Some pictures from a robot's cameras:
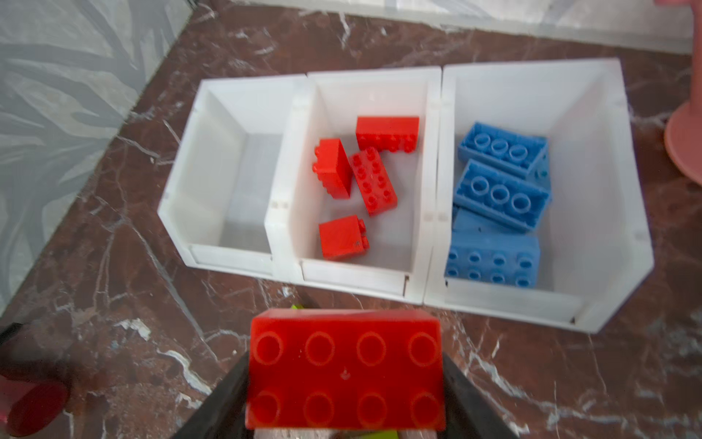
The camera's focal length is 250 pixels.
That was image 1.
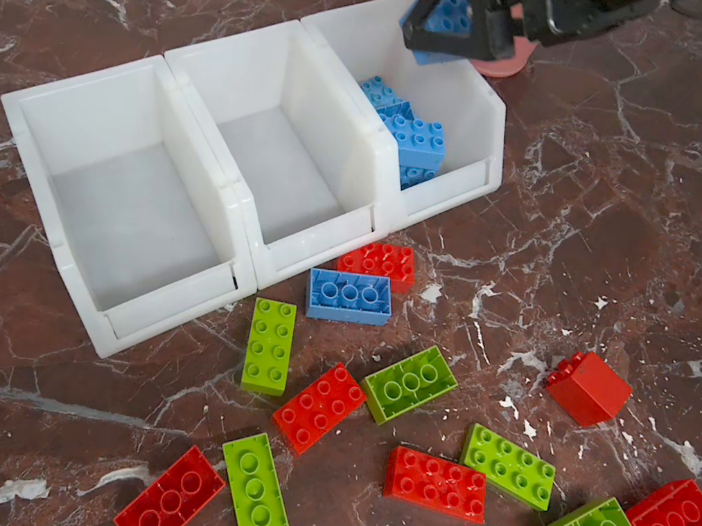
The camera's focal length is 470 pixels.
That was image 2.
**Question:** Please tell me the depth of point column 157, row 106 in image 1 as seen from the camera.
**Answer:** Judging by eye, point column 157, row 106 in image 1 is 39 centimetres from the camera.

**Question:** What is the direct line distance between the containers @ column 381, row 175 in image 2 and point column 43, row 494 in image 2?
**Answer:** The actual distance between the containers @ column 381, row 175 in image 2 and point column 43, row 494 in image 2 is close to 32 centimetres.

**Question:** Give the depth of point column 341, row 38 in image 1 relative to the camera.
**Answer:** The distance from the camera to point column 341, row 38 in image 1 is 35 centimetres.

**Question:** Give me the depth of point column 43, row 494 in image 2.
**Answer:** Measured from the camera, point column 43, row 494 in image 2 is 26 centimetres away.

